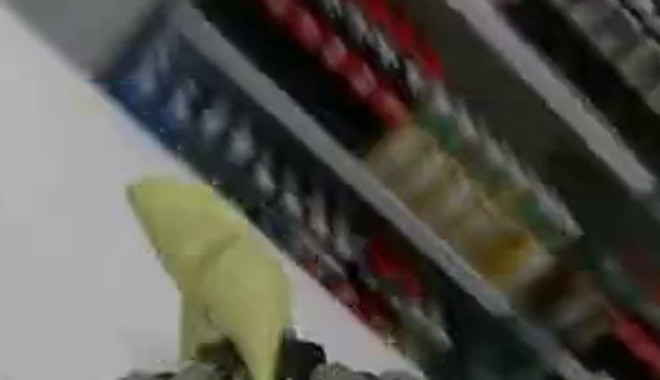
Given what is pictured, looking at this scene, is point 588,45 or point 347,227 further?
point 347,227

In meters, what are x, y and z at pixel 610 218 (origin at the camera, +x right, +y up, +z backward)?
(0.535, -0.054, -1.508)

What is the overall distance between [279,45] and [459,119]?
1.215ft

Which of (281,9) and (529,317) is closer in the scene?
(281,9)

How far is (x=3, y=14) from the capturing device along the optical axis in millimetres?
580

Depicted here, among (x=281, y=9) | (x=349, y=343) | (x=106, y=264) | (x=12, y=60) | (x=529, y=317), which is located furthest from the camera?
(x=529, y=317)

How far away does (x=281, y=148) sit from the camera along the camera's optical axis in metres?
1.59

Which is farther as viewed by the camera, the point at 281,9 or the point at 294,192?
the point at 294,192

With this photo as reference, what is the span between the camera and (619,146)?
1419 mm

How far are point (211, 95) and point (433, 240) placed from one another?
531 mm

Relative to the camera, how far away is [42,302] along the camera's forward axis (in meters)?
0.38

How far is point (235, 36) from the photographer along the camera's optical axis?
4.351 ft

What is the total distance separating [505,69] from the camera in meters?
1.68

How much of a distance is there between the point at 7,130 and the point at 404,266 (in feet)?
3.82

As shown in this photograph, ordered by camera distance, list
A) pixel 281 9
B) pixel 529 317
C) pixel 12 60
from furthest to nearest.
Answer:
pixel 529 317 > pixel 281 9 > pixel 12 60

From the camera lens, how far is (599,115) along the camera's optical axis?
1.45 m

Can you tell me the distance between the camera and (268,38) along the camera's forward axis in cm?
133.7

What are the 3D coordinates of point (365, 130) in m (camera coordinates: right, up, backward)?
(0.061, 0.114, -1.413)

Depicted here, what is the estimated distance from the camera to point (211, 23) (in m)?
1.30

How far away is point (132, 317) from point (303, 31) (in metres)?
0.93

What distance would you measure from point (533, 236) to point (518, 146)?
1.091 feet

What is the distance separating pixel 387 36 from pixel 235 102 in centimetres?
36.7

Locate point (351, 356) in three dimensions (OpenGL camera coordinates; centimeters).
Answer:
(1.6, -14.4, -64.0)
